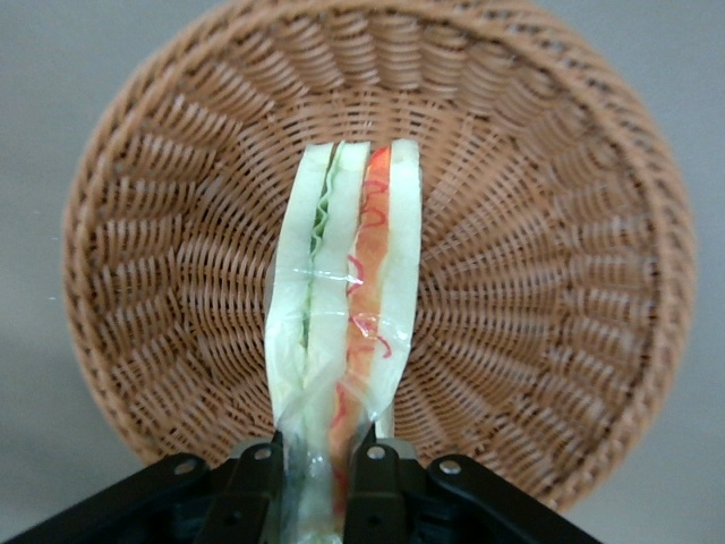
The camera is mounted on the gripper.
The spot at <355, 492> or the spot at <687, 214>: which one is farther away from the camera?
The spot at <687, 214> is further away.
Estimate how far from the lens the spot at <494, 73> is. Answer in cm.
That's 18.7 centimeters.
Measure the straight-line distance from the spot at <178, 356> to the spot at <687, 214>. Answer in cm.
That's roughly 26.5 centimeters.
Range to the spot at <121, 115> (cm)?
18.5 centimeters.
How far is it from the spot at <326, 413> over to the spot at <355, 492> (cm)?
About 3.7 centimeters, straight-line.
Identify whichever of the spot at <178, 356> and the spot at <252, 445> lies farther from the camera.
The farther one is the spot at <178, 356>.
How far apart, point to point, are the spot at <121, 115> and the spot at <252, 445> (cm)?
Best guess: 15.0 centimeters.
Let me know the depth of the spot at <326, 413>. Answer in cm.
13.0 centimeters or so.
